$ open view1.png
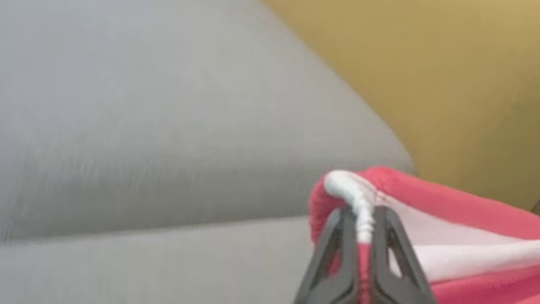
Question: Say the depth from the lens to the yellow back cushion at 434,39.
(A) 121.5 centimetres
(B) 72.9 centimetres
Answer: B

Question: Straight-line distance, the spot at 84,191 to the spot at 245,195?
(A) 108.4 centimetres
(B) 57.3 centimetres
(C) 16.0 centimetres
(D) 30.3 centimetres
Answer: C

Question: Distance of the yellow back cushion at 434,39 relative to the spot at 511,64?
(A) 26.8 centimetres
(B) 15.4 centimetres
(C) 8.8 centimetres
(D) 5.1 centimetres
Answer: B

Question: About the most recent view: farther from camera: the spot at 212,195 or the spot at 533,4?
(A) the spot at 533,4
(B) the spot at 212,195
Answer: A

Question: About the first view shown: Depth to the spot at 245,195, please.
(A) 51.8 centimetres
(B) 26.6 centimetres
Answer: A

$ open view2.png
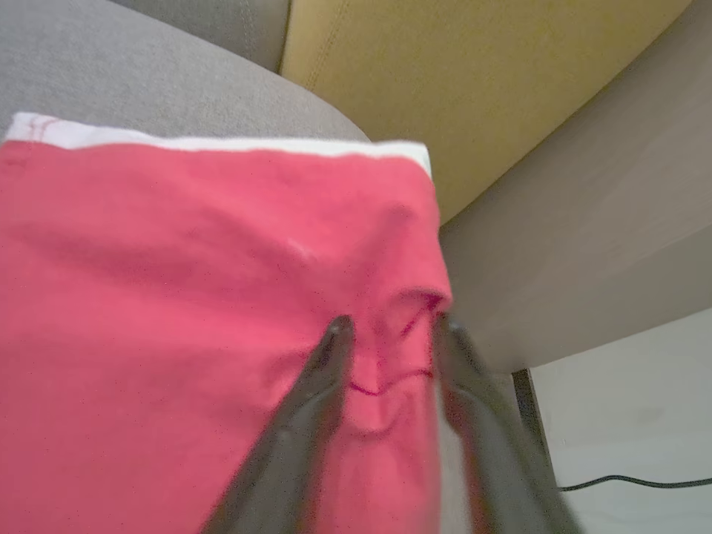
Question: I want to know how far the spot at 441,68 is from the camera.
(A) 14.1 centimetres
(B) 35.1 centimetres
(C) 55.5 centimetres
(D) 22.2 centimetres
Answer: B

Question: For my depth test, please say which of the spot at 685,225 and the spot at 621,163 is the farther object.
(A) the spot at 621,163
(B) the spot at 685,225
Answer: A

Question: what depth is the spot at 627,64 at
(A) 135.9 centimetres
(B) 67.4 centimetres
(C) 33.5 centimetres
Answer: C

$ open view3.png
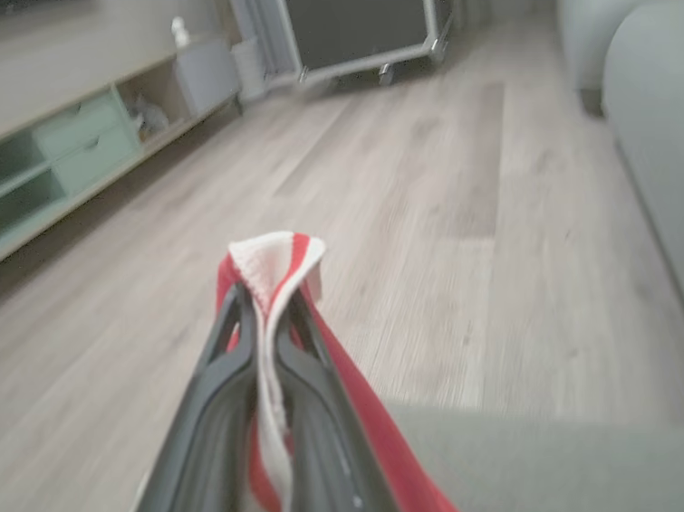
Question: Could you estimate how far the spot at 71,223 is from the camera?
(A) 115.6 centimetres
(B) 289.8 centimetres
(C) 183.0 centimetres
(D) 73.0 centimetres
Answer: C

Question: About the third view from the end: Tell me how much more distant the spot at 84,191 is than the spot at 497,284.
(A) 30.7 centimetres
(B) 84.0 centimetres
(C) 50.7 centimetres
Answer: A

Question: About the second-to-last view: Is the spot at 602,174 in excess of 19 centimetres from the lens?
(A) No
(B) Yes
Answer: B

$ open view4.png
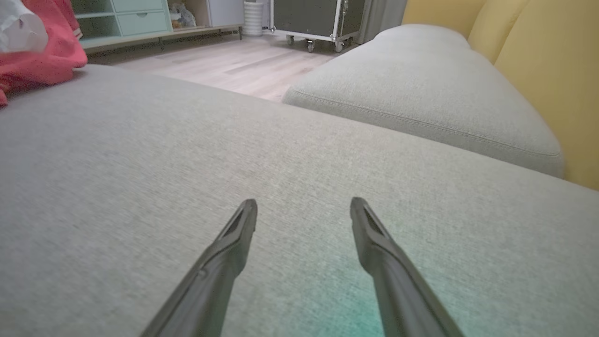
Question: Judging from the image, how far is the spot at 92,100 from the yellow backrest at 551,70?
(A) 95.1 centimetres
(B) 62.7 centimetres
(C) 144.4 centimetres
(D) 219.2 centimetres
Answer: A

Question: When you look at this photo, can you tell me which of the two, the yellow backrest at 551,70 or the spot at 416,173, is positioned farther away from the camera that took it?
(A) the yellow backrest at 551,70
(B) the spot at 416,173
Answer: A

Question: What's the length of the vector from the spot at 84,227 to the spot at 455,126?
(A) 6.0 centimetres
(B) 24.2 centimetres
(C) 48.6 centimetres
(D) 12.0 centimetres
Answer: C

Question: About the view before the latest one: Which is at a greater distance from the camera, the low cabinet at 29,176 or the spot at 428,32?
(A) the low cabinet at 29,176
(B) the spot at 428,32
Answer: B

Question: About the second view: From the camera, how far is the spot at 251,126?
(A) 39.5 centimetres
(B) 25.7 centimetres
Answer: B

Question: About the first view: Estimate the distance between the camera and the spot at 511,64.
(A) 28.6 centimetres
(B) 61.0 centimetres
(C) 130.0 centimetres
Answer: B

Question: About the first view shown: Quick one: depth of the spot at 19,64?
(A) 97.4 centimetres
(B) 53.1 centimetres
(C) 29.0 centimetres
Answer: B

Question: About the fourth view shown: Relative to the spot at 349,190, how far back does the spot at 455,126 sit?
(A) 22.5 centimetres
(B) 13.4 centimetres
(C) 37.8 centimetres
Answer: A

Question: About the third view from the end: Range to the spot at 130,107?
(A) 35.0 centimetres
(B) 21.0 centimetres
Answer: B

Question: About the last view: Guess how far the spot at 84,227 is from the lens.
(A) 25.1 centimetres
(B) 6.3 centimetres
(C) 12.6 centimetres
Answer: C

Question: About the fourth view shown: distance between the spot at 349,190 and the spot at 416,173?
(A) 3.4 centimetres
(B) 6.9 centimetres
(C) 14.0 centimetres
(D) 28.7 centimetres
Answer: B

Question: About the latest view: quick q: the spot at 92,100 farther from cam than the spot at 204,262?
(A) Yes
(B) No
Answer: A

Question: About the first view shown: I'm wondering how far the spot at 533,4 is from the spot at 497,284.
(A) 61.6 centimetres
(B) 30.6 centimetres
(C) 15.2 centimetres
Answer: A

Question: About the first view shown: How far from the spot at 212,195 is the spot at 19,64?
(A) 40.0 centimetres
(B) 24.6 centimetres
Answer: B

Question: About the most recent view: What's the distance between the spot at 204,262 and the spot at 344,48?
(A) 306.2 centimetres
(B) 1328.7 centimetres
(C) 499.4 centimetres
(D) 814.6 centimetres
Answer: A

